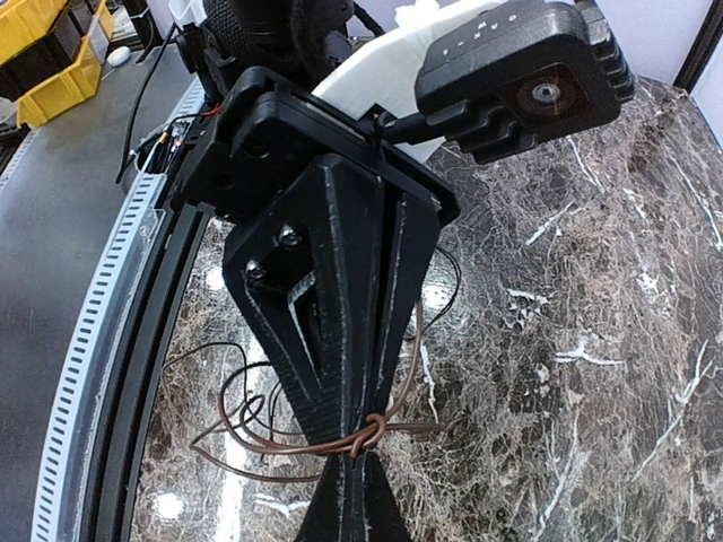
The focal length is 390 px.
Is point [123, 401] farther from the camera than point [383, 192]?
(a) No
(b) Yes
(b) Yes
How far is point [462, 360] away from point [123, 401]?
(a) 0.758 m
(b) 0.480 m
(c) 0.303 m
(c) 0.303 m
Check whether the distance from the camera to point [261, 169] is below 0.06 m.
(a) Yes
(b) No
(b) No
